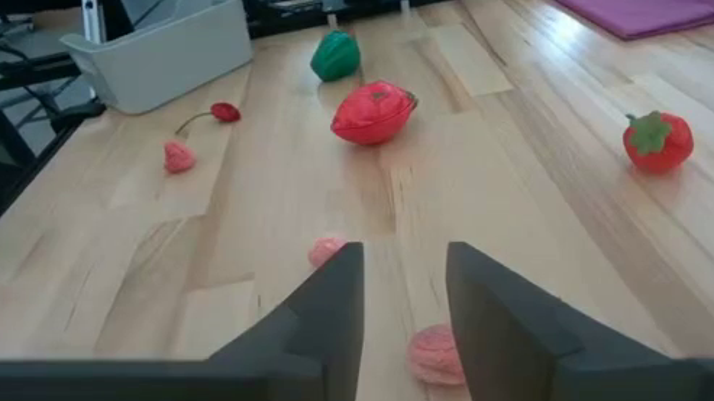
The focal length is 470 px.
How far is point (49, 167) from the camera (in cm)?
47.4
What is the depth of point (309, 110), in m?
0.47
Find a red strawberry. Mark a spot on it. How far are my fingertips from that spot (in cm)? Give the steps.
Where the fingertips would meet: pixel (413, 255), depth ≈ 10.9 cm
Red strawberry: pixel (658, 135), depth ≈ 28.8 cm
Ahead = object depth − fingertip depth = 28.8 − 10.9 = 17.9 cm
Right of the fingertips ≈ 16.9 cm
Down from the fingertips ≈ -4.4 cm
Total distance = √(ahead² + right² + down²) = √(17.9² + 16.9² + (-4.4)²) = 25.0 cm
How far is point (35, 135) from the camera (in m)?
0.55
